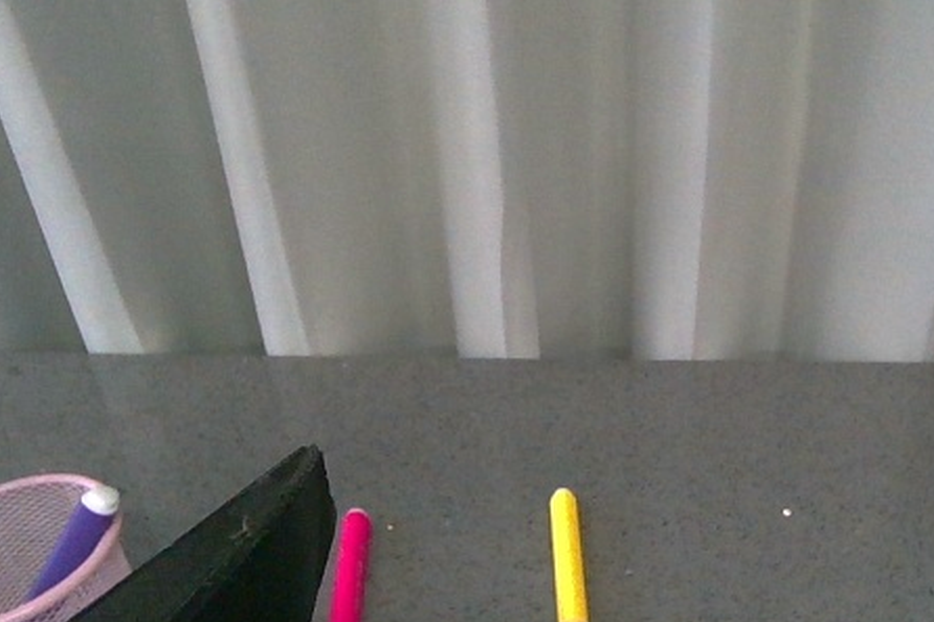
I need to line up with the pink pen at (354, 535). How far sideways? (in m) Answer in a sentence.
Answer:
The side-to-side move that centers the gripper on the pink pen at (354, 535) is 0.144 meters to the left.
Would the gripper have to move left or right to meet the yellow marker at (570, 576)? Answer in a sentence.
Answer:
From the hand's current position, the yellow marker at (570, 576) is to the left.
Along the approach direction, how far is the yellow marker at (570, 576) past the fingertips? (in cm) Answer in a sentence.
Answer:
Only counting the approach direction, the yellow marker at (570, 576) is forward of the fingertip plane by 23.4 centimeters.
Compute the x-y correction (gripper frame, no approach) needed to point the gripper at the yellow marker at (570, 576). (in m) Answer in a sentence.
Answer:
Move the gripper 0.020 meters to the left and 0.289 meters down.
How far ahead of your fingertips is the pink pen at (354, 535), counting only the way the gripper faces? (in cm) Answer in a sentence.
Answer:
The gripper's remaining advance to be level with the pink pen at (354, 535) is 26.4 centimeters.
